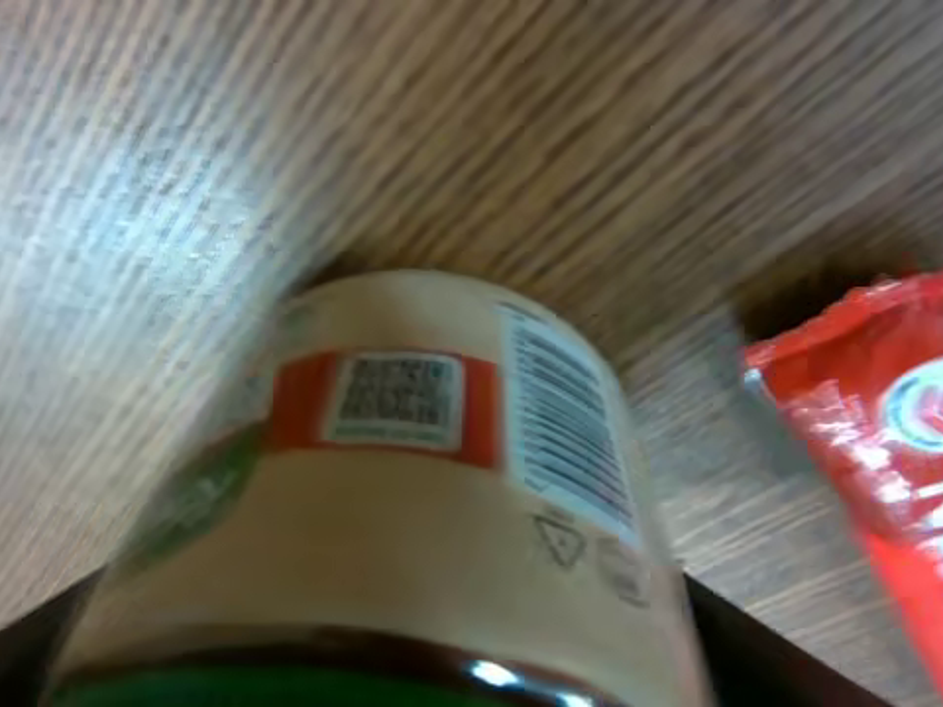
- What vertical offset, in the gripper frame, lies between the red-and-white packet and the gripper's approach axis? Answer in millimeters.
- up by 33 mm
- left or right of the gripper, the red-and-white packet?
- right
